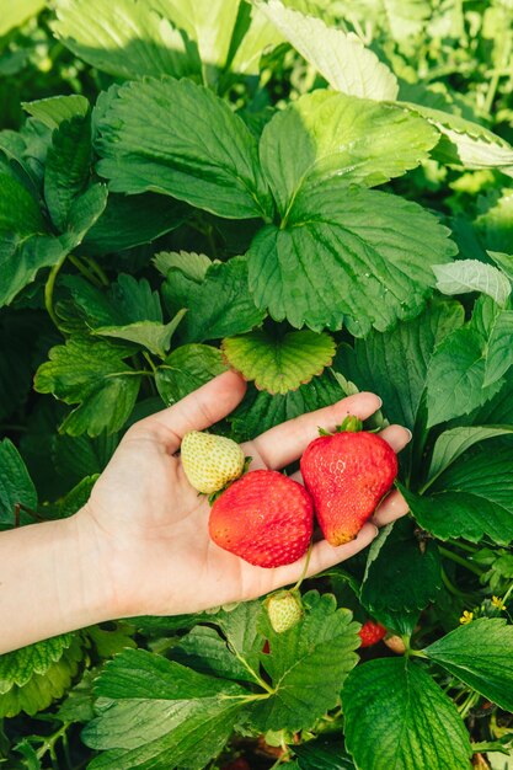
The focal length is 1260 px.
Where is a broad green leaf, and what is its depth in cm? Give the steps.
Pixel: (347, 261)
Edges: (251, 273), (453, 246)
Apparent span = sqrt((453 - 251)^2 + (273 - 246)^2) = 204 px
Actual span ≈ 10.4 cm
Distance from the camera = focal length * actual span / apparent span = 1260 * 10.4 / 204 = 64.2 cm
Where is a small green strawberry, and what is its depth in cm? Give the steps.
Pixel: (210, 460)
Edges: (182, 443), (238, 477)
Apparent span = sqrt((238 - 182)^2 + (477 - 443)^2) = 66 px
Actual span ≈ 3.2 cm
Distance from the camera = focal length * actual span / apparent span = 1260 * 3.2 / 66 = 61.1 cm
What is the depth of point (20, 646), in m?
0.629
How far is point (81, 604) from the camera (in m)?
0.629
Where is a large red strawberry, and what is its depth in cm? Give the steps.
Pixel: (347, 479)
Edges: (334, 544), (358, 421)
Apparent span = sqrt((358 - 334)^2 + (544 - 421)^2) = 125 px
Actual span ≈ 6.0 cm
Distance from the camera = focal length * actual span / apparent span = 1260 * 6.0 / 125 = 60.5 cm
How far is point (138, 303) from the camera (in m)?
0.675
